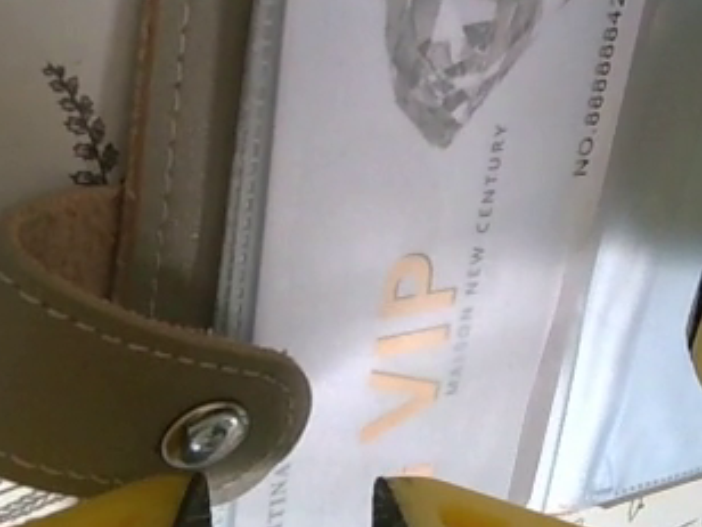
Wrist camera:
**Which is closer: pixel (265,44), pixel (648,49)?**
Pixel (265,44) is closest.

**What distance is the white vip card @ (452,215) from the camera at in centimeters?**
That's 11.6 cm.

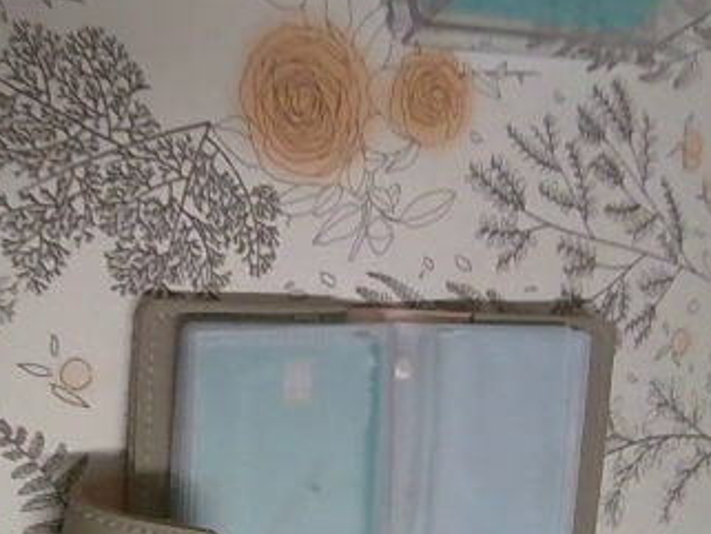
**Which is closer: pixel (32,56), the card holder @ (368,508)?**
Pixel (32,56) is closest.

**What distance is pixel (406,34) from the camera at in centimeters?**
That's 23.9 cm.

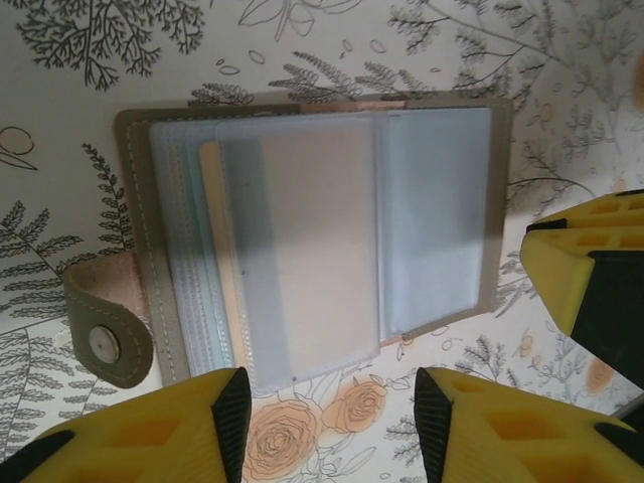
**Which is closer: the snap strap @ (105,338), the credit cards @ (209,252)?**
The snap strap is closest.

**What distance is pixel (72,393) from the camera at in centimeters?**
That's 12.3 cm.

